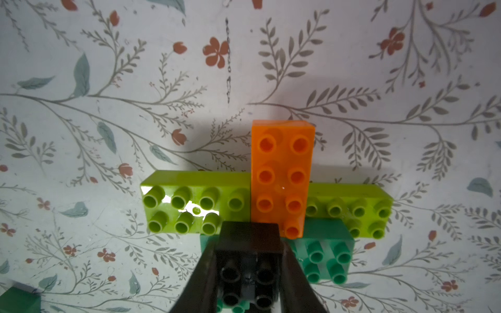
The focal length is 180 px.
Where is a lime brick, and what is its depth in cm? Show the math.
Location: (188, 200)
Opposite edges: (143, 202), (249, 204)
Span in the image = √((249 - 143)² + (204 - 202)²) = 106 px
Actual span ≈ 6.2 cm
Distance = focal length · actual span / span in the image = 180 · 6.2 / 106 = 10.5 cm
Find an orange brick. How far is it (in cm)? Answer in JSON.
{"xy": [282, 139], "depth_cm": 8.9}
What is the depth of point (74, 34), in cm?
11.2
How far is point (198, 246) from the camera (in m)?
0.16
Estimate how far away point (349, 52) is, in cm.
11.0
